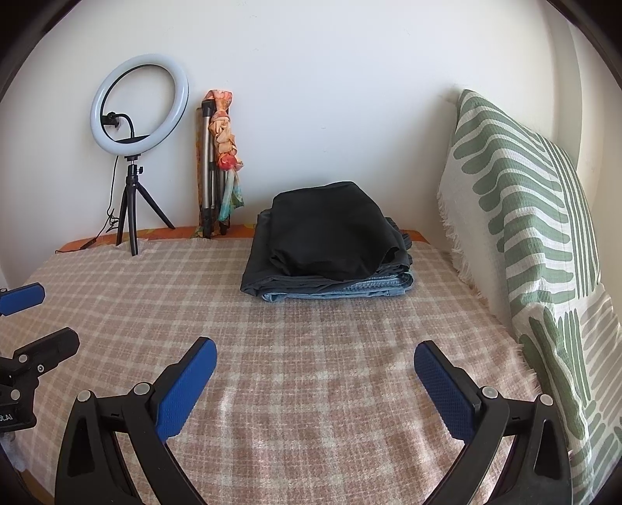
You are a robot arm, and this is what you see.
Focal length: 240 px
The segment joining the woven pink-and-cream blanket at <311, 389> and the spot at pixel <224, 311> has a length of 0.16 metres.
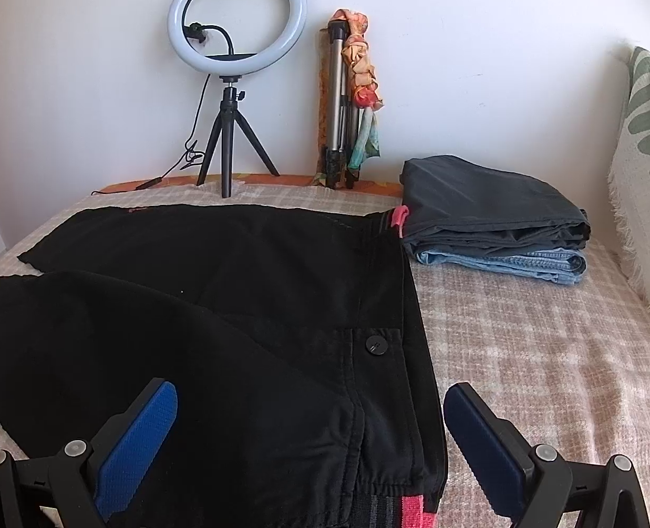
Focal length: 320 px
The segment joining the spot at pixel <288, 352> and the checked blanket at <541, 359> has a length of 0.22 metres.
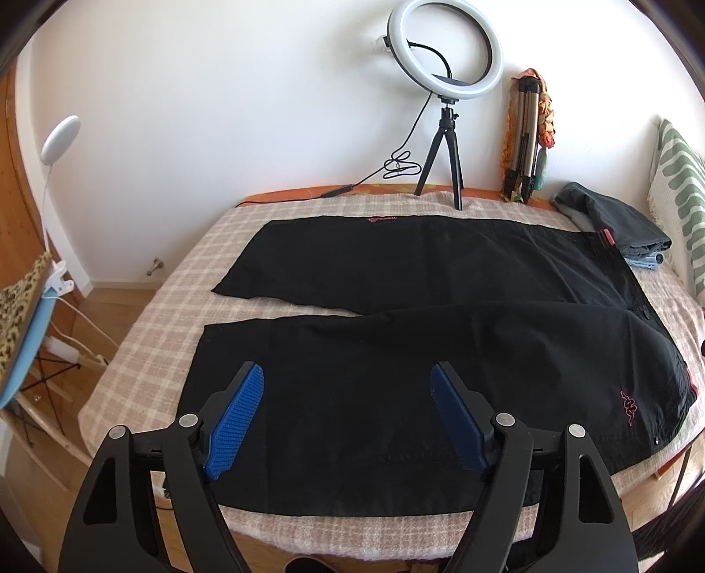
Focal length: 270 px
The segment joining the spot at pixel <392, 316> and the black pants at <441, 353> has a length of 0.06 metres.
